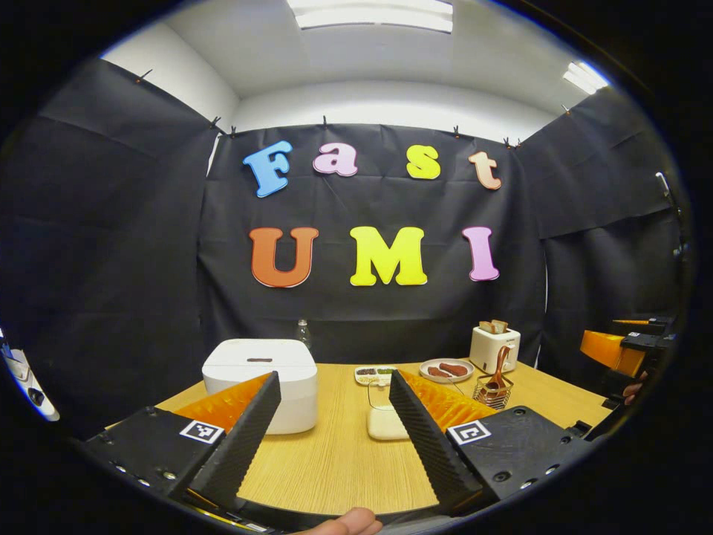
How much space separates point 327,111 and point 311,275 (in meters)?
1.071

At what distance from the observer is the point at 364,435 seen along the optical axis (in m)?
0.371

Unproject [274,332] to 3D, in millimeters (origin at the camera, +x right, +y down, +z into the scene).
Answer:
(-347, 314, 931)

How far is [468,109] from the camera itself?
3.459 ft

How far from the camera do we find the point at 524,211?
3.037 feet

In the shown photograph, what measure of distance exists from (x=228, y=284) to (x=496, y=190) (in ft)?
4.451

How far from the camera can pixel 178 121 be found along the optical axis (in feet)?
2.119

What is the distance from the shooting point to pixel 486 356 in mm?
649

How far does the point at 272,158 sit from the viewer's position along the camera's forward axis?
102.0 cm

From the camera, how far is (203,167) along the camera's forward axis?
885 mm

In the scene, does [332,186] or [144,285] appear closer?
[144,285]

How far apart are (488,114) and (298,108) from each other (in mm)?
1202

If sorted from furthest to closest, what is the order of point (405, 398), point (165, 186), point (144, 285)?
1. point (165, 186)
2. point (144, 285)
3. point (405, 398)

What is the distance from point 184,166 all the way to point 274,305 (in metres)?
0.844

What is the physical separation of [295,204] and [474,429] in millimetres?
1064

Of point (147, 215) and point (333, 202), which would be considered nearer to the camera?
point (147, 215)

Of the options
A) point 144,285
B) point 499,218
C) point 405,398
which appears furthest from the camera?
point 499,218

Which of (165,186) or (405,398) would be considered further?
(165,186)

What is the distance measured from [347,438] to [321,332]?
0.603m

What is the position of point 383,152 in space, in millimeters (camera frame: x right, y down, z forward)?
(137, -630, 1021)

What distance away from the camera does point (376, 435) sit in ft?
1.145

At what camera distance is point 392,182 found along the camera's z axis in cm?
100.8

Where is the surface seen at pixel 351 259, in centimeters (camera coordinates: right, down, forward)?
(-2.0, -3.7, 98.3)
